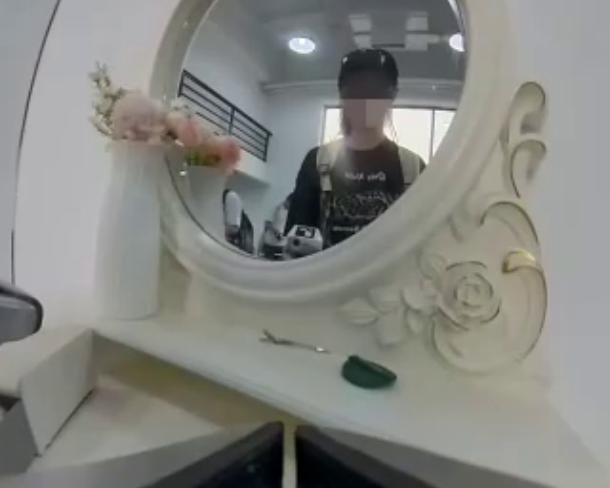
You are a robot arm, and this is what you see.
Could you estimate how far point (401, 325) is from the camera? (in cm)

29.1 centimeters.

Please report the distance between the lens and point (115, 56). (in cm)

49.1 centimeters.

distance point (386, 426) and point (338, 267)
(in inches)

6.5 inches.

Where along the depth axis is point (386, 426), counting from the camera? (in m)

0.190 meters.

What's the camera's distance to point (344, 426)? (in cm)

19.3 centimeters.

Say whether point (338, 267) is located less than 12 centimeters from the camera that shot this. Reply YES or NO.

NO.

